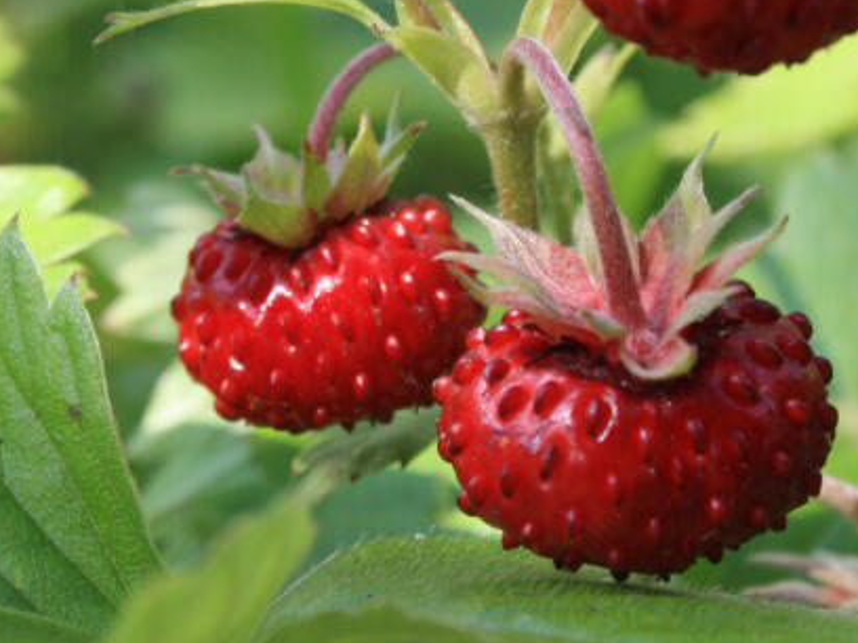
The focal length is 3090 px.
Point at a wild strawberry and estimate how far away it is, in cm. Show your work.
Location: (631, 385)
Edges: (514, 45), (690, 562)
Size in the image = √((690 - 514)² + (562 - 45)²) = 546 px
Physical size ≈ 1.8 cm
Depth = focal length · physical size / size in the image = 3090 · 1.8 / 546 = 10.2 cm
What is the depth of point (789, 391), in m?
0.10
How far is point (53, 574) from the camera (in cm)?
11.0
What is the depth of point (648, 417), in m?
0.10
